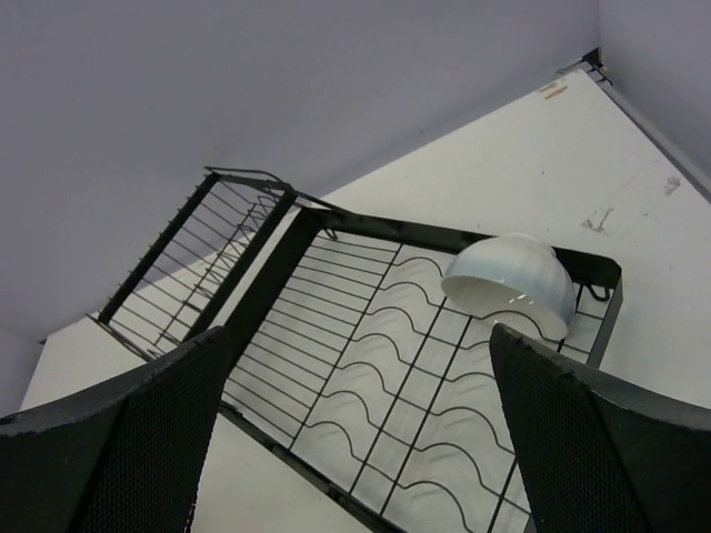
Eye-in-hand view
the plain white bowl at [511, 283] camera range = 338 millimeters
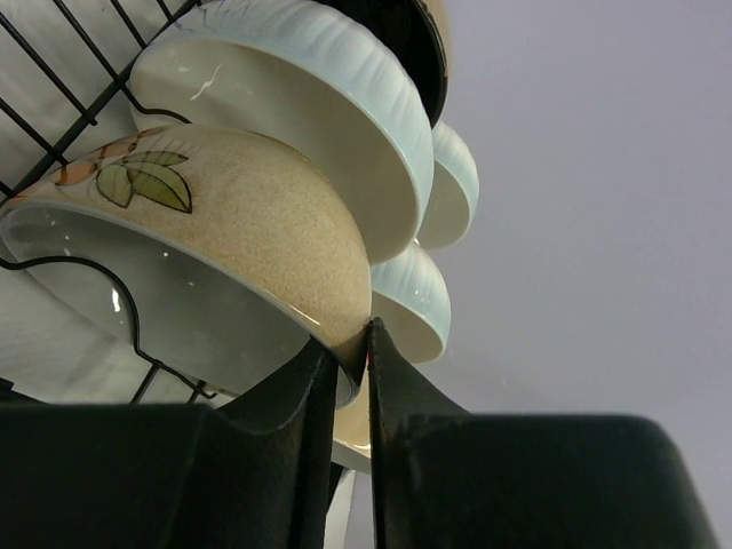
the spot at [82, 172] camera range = 107 millimeters
